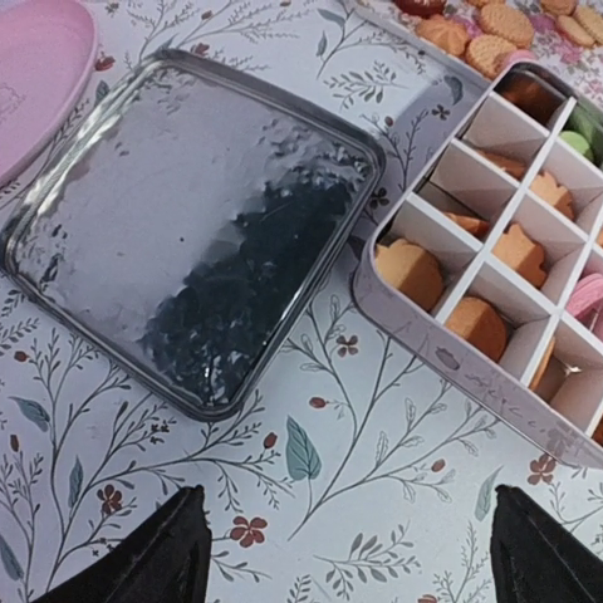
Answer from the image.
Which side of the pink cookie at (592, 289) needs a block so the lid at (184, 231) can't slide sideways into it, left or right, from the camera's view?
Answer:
Left
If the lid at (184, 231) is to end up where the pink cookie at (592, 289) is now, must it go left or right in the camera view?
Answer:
Right
